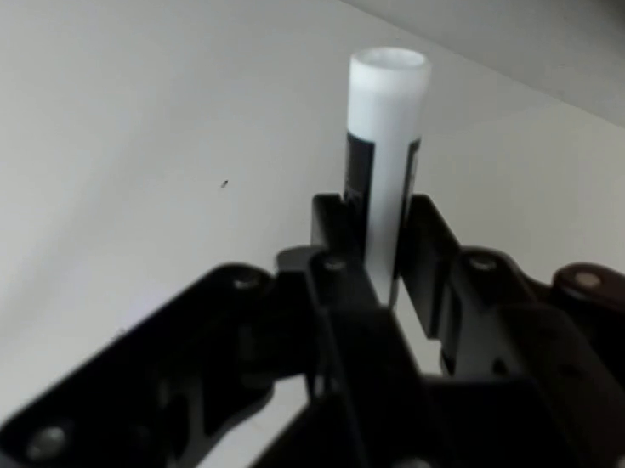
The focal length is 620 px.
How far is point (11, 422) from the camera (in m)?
0.085
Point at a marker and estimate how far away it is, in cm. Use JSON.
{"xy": [389, 70], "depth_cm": 13.8}
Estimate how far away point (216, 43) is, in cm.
45.2
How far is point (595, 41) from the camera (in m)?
0.648
